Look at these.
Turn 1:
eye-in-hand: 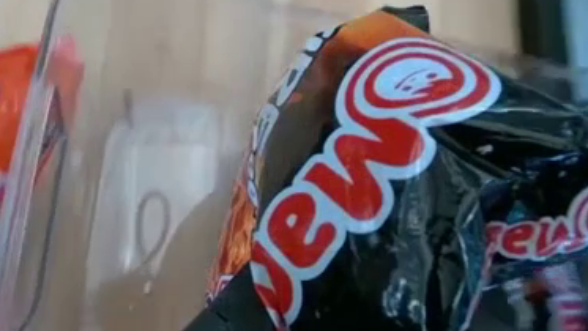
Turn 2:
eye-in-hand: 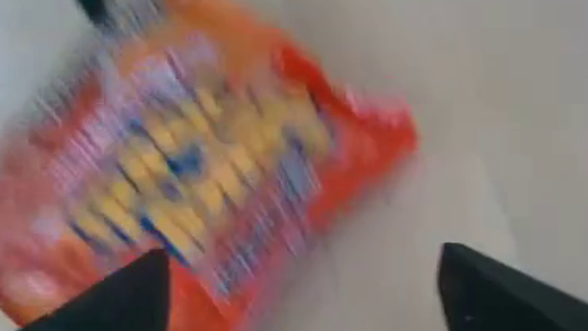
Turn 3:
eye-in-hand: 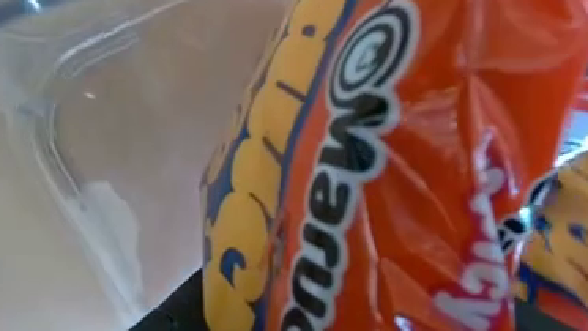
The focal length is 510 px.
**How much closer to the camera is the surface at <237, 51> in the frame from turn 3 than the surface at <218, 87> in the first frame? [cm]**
9.5 cm

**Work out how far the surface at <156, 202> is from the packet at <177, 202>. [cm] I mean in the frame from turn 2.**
approx. 0.7 cm

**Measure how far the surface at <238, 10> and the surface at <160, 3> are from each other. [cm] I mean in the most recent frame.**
approx. 2.4 cm

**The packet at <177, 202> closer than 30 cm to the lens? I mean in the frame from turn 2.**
yes

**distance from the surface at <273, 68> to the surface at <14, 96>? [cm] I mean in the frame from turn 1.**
approx. 13.5 cm

